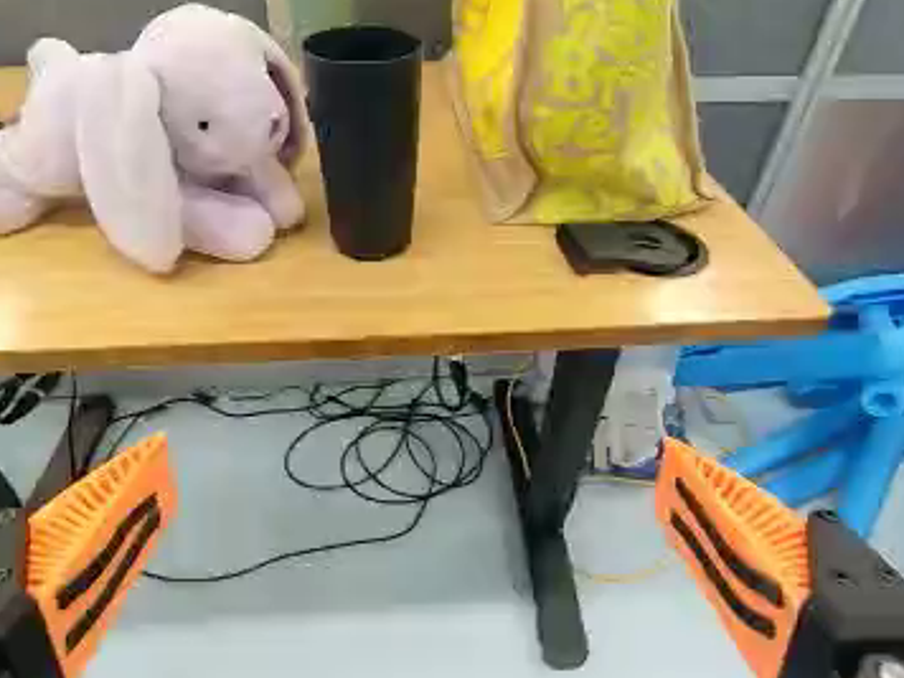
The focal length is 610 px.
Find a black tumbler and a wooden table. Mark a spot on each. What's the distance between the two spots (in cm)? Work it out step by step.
Black tumbler: at (359, 151), depth ≈ 44.4 cm
Wooden table: at (417, 305), depth ≈ 46.9 cm
Difference across the image ≈ 12.1 cm
Depth difference = 46.9 − 44.4 = 2.5 cm
Distance = √(difference across the image² + depth difference²) = √(12.1² + 2.5²) = 12.4 cm
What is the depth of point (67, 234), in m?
0.543
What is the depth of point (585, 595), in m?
0.999
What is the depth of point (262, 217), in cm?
50.7
